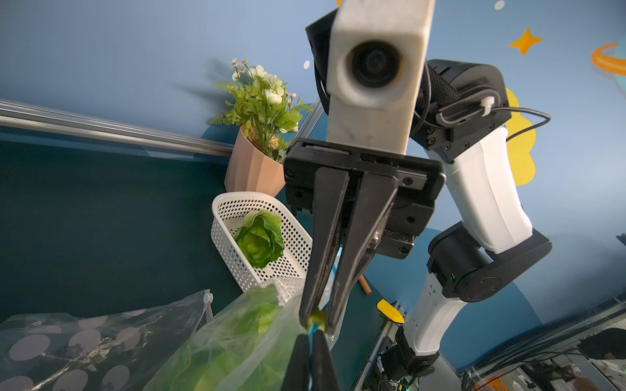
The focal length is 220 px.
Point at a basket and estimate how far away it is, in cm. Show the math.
Pixel: (231, 207)
Opposite edges: (215, 246), (302, 227)
Span in the image = √((302 - 215)² + (246 - 227)²) = 89 px
Real span ≈ 23.4 cm
Depth = focal length × real span / span in the image = 220 × 23.4 / 89 = 57.8 cm
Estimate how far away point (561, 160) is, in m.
0.570
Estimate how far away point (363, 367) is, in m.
0.515
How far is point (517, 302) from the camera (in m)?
0.643
